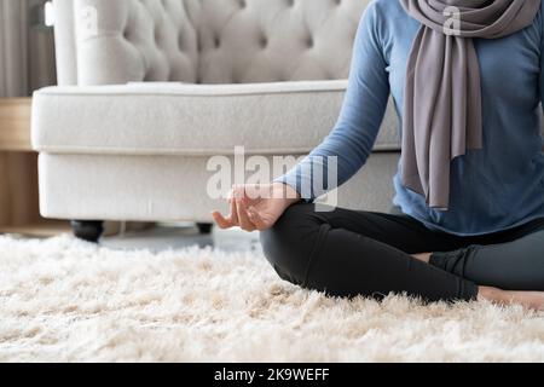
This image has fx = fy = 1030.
Operator: depth of the sofa seat cushion at [192, 117]
In meters, please. Digits only.
Robot: 2.53
